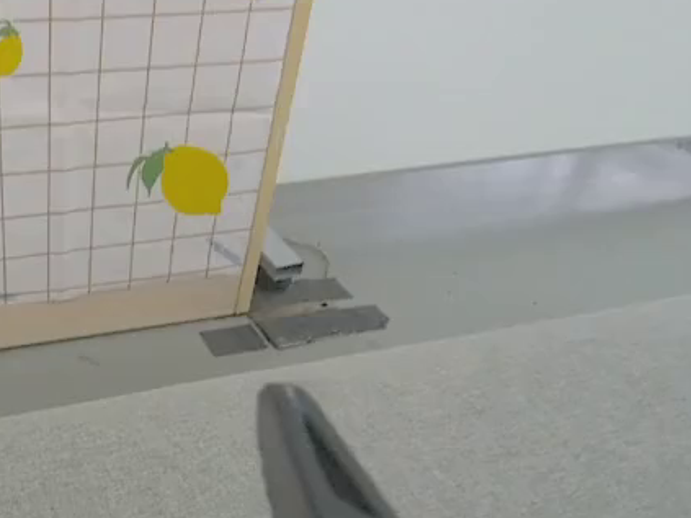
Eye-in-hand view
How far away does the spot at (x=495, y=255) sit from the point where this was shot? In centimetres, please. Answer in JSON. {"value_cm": 131.5}
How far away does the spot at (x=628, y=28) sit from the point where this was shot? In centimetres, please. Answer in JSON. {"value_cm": 136.0}
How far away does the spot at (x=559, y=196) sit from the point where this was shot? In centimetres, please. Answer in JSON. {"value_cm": 151.9}
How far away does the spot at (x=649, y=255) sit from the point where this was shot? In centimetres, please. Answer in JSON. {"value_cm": 142.2}
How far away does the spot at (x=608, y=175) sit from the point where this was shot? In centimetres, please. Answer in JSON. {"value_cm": 163.2}
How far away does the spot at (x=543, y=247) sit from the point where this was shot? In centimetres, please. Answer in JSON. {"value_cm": 136.9}
